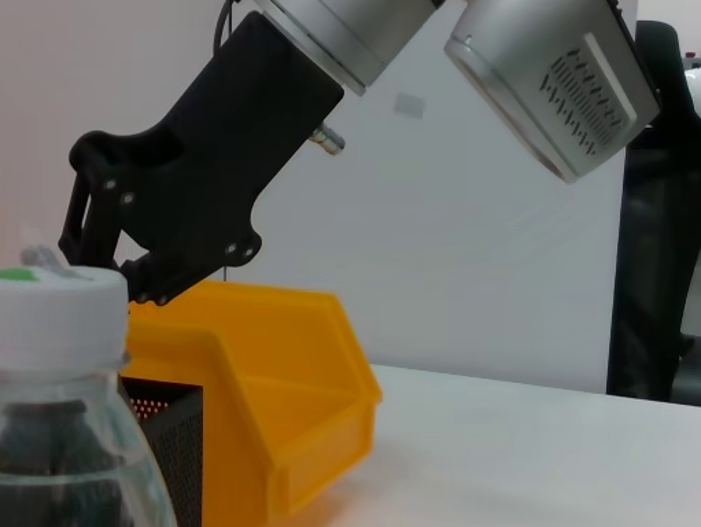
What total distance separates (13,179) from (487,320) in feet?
1.472

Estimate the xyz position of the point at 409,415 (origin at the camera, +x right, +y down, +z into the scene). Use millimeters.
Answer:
(48, 123, 676)

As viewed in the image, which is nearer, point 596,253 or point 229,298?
point 229,298

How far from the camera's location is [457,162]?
0.809m

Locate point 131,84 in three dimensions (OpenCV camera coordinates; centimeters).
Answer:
(-18.9, -15.4, 72.0)

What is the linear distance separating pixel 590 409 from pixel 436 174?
261 mm

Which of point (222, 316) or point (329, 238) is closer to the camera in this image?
point (222, 316)

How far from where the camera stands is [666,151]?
149.4 centimetres

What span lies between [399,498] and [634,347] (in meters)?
1.054

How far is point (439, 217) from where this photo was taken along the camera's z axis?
2.687 ft

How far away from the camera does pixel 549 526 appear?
480 millimetres

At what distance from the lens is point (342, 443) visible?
1.525 feet

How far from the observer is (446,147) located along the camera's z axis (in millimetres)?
810

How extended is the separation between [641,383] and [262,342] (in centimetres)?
107.6

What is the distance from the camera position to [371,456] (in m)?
0.577

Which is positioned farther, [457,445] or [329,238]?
[329,238]

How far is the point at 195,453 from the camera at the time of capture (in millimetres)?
332

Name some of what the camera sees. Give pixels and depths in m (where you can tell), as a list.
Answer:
- bottle (40, 463): 0.163 m
- pen holder (172, 478)
